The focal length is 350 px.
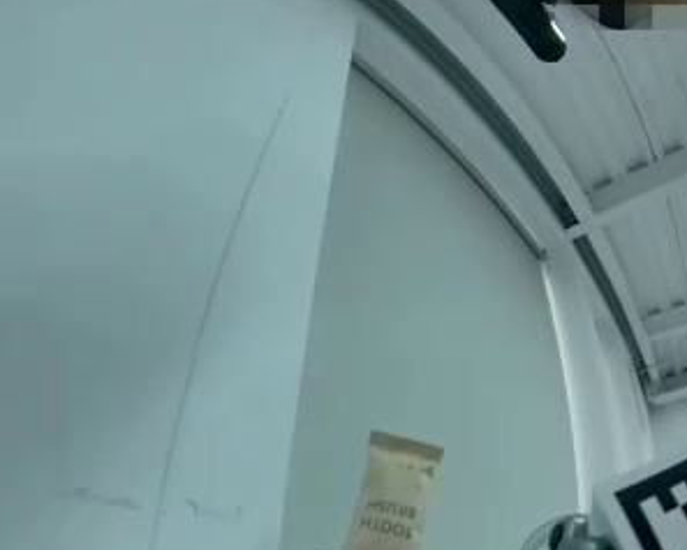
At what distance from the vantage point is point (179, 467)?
0.650 ft

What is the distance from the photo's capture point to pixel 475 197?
157.0 centimetres

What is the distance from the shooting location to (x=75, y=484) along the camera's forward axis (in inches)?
6.05

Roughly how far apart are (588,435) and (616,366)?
1.32m

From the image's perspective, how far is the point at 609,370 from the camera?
220.0 centimetres

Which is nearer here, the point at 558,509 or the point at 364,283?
the point at 364,283

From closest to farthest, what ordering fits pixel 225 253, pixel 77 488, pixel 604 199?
pixel 77 488, pixel 225 253, pixel 604 199

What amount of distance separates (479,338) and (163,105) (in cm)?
92.7

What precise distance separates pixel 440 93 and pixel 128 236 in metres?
1.47

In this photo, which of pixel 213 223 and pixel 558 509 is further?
pixel 558 509

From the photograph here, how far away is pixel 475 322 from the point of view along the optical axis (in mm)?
1006

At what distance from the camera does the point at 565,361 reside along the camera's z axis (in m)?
1.57

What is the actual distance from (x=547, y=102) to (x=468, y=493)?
1888 mm

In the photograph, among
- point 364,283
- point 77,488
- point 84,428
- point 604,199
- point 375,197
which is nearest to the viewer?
point 77,488

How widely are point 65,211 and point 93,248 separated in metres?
0.04

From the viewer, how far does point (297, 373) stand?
0.30 meters

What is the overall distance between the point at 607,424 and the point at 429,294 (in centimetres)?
117.3

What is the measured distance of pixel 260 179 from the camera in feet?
1.33

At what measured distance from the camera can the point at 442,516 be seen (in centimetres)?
55.4

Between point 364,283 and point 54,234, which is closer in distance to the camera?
point 54,234

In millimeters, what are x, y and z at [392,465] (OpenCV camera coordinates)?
(31, 114, 188)

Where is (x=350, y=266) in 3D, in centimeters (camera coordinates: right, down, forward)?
(1.4, -1.6, 70.8)

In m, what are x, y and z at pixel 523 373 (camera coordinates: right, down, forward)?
(0.643, 0.315, 1.125)
